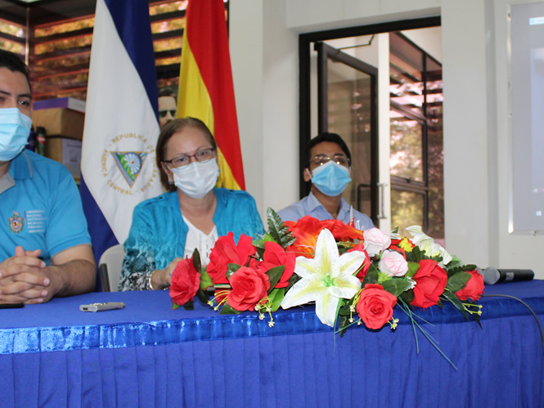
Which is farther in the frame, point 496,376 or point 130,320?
point 496,376

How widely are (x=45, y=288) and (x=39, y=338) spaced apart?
49 cm

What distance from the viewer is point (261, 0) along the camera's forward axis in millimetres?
3707

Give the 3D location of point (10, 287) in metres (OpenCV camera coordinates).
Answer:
(-0.55, 0.18, 1.28)

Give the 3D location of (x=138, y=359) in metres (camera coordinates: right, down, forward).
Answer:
(-0.20, 0.24, 0.91)

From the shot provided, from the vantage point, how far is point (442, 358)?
3.54ft

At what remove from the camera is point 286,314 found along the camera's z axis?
3.28 ft

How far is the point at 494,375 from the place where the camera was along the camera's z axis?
1.13m

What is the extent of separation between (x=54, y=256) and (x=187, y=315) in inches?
34.2

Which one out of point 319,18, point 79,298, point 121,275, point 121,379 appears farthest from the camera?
point 319,18

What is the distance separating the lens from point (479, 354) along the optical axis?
1.11 m

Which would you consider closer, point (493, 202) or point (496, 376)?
point (496, 376)

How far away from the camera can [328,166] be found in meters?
2.63

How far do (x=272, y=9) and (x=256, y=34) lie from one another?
0.80ft

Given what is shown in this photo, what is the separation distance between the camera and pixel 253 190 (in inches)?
148

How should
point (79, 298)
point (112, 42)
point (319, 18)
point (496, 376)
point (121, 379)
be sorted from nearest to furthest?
point (121, 379) < point (496, 376) < point (79, 298) < point (112, 42) < point (319, 18)

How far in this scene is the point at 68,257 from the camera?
173cm

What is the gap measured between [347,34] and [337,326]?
3.28 m

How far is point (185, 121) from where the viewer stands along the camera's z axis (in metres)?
2.15

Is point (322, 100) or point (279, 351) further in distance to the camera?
point (322, 100)

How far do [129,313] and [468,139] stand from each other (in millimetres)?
2640

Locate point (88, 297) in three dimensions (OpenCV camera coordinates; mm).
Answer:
(-437, 224, 1444)

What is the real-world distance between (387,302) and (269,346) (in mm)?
209
